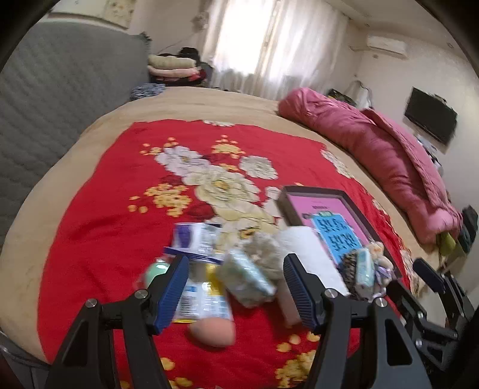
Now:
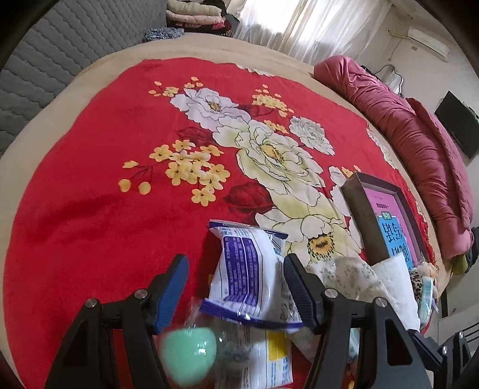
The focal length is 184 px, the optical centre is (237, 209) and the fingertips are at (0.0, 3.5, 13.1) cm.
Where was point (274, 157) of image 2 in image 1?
[222, 187]
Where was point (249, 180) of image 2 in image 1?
[203, 202]
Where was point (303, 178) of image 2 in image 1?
[241, 197]
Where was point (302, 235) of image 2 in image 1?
[235, 228]
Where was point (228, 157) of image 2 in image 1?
[191, 191]
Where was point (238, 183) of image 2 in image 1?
[196, 204]
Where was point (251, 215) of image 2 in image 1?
[202, 220]
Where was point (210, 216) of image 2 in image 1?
[178, 221]
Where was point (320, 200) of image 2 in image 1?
[253, 209]
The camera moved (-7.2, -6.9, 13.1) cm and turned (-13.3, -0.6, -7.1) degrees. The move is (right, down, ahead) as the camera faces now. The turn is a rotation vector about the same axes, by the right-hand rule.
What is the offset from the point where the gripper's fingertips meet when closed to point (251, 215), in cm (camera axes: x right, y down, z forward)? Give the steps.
Match in image 1: (202, 220)
Lens distortion: small
Without the rotation = (202, 220) rotated by (13.3, 0.6, 7.1) degrees = (205, 173)
Disparity in x = 205 - 251 = -46 px
Pixels from centre = 205 - 237 = -32 px
Depth = (focal length * move right - pixels from centre * move ahead) / disparity = (184 * (-7.2) - (-32) * 13.1) / (-46) = (-1324.8 - (-419.2)) / (-46) = -905.6 / (-46) = 19.7 cm
Right of the camera = (x - centre x) * depth / focal length = (251 - 237) * 19.7 / 184 = 1.5 cm
Down from the camera = (y - centre y) * depth / focal length = (215 - 209) * 19.7 / 184 = 0.6 cm
From the fingertips = (right, down, depth) - fingertips = (1.5, 0.6, 19.7) - (0.0, 3.5, 13.1) = (1.5, -2.9, 6.6) cm
Between the fingers? no
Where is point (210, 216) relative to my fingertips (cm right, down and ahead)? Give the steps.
Match in image 1: (178, 221)
Lens distortion: small
Without the rotation = (178, 221) rotated by (13.3, 0.6, 7.1) degrees = (181, 171)
Disparity in y = 171 - 216 = -45 px
Pixels from centre = 171 - 209 = -38 px
Depth = (focal length * move down - pixels from centre * move ahead) / disparity = (184 * (-6.9) - (-38) * 13.1) / (-45) = (-1269.6 - (-497.8)) / (-45) = -771.8 / (-45) = 17.2 cm
Right of the camera = (x - centre x) * depth / focal length = (210 - 237) * 17.2 / 184 = -2.5 cm
Down from the camera = (y - centre y) * depth / focal length = (216 - 209) * 17.2 / 184 = 0.7 cm
From the fingertips = (right, down, depth) - fingertips = (-2.5, 0.7, 17.2) - (0.0, 3.5, 13.1) = (-2.5, -2.8, 4.1) cm
Between the fingers? no
